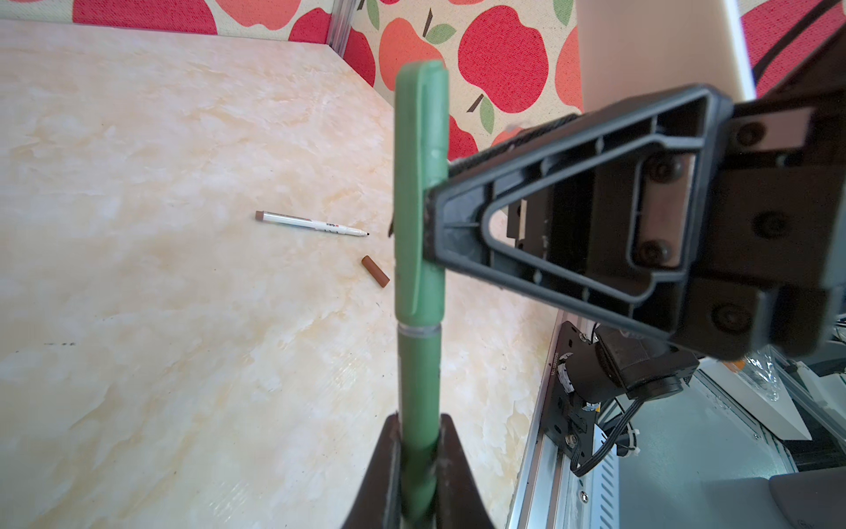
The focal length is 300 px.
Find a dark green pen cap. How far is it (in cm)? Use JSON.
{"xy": [419, 183], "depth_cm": 6.1}
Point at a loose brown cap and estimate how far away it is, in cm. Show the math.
Position in the image: (375, 271)
Opposite edges: (363, 258), (386, 284)
Apparent span = √((386 - 363)² + (284 - 258)²) = 35 px
True span ≈ 4.2 cm
Depth = focal length · true span / apparent span = 300 · 4.2 / 35 = 36.0 cm
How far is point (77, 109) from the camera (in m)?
0.300
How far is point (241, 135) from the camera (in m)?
0.389
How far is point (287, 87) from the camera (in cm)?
50.0
